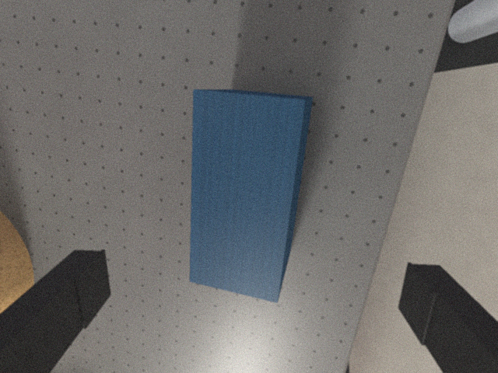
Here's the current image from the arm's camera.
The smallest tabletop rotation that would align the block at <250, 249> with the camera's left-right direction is 85°.
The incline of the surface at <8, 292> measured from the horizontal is 83°.
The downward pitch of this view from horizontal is 67°.
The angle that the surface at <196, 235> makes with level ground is 0°.
